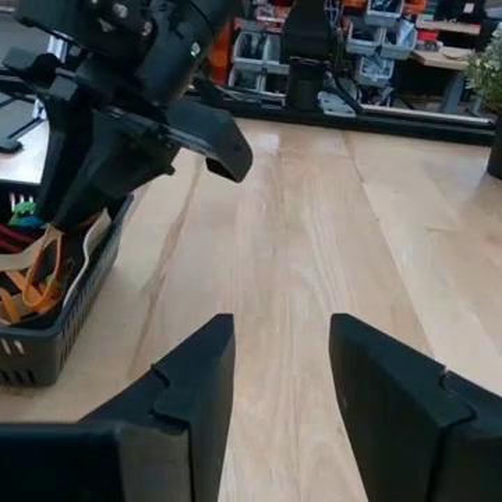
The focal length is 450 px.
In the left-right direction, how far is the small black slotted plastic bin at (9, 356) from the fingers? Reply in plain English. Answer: The left-right offset of the small black slotted plastic bin at (9, 356) with respect to the end effector is 4.8 in left.
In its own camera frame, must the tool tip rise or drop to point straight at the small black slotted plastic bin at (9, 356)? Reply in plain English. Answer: Pointing the TCP at the small black slotted plastic bin at (9, 356) means moving it in the image down.
